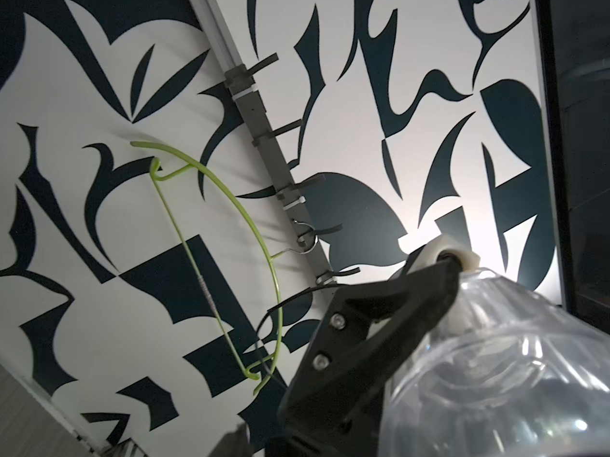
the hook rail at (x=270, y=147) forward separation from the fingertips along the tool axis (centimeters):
44.0
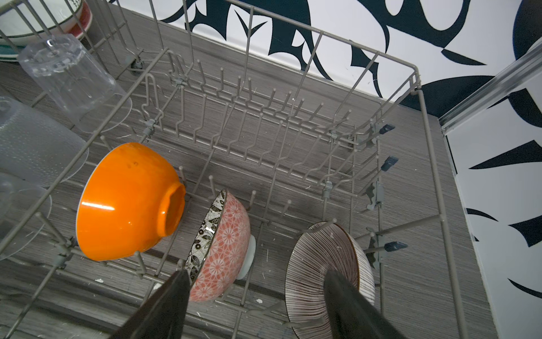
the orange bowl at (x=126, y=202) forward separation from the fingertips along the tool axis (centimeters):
6.9
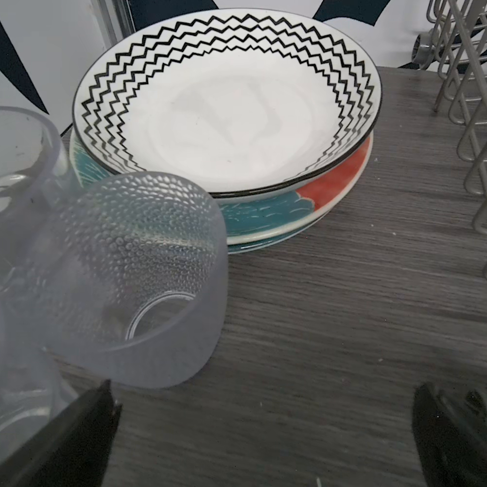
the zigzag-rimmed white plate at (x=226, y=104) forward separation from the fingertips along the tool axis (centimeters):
21.7
